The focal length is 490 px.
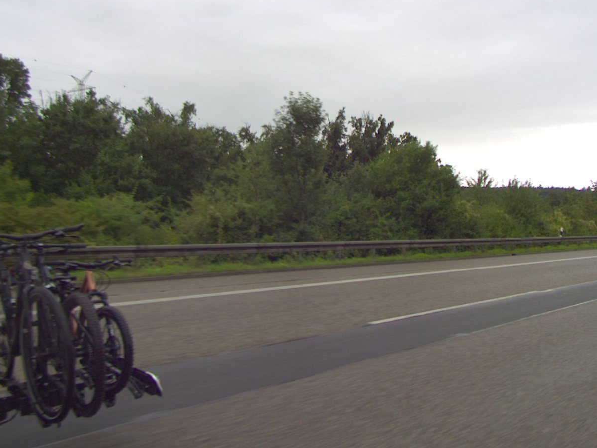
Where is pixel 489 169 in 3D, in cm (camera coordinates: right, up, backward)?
(1514, 417, -3970)

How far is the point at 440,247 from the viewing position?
1052 inches

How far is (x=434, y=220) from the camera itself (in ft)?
87.0

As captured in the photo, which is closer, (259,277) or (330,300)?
(330,300)

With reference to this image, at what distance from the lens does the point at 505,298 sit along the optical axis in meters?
9.95

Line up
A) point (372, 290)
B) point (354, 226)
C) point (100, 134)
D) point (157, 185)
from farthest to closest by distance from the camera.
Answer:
point (157, 185) > point (100, 134) > point (354, 226) > point (372, 290)

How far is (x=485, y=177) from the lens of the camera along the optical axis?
3971 centimetres

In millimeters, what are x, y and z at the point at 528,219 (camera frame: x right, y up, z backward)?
(16828, 334, -36694)

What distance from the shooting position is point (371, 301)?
954cm

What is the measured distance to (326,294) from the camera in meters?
10.3

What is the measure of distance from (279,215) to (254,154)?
17.7 ft

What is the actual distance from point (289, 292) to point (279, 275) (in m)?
3.06

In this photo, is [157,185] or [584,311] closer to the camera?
[584,311]

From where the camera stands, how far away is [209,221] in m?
19.4

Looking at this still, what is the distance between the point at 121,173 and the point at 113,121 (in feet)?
23.2

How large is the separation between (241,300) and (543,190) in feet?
112

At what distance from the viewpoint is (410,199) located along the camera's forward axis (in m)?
25.8

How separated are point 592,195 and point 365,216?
111 feet

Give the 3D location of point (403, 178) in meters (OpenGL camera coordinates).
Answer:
(5.60, 2.31, -26.49)

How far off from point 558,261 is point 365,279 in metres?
11.5

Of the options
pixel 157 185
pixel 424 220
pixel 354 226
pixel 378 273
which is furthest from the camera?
pixel 157 185

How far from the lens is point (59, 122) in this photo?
3983cm

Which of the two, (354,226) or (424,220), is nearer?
(354,226)
